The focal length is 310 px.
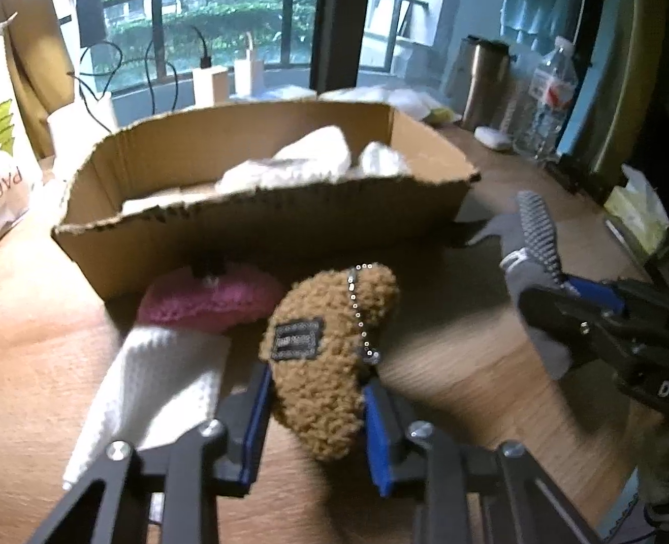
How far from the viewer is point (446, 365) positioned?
16.5 centimetres

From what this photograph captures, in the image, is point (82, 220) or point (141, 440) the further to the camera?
point (82, 220)

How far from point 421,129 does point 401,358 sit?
0.606 feet

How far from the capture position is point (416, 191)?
0.176 meters

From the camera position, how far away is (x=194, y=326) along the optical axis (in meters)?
0.134

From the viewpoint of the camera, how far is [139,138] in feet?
0.645

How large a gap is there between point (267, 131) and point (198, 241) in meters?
0.137

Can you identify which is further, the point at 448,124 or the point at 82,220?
the point at 448,124

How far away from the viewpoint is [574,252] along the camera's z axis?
0.267 m

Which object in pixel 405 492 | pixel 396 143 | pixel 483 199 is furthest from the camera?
pixel 483 199

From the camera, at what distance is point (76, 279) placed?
16.6 centimetres

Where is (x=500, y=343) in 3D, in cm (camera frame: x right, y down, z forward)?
(10.9, 4.5, 17.9)

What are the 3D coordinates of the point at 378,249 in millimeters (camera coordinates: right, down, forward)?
(30, -15, 213)

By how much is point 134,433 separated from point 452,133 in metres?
0.508

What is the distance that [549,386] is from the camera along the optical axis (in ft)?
0.527

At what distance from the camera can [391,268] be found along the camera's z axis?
0.687 feet

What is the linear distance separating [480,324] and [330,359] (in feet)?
0.430

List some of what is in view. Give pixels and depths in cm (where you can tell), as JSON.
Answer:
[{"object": "tabletop", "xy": [10, 331]}, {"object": "brown plush pouch", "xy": [328, 359], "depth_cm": 10.0}]
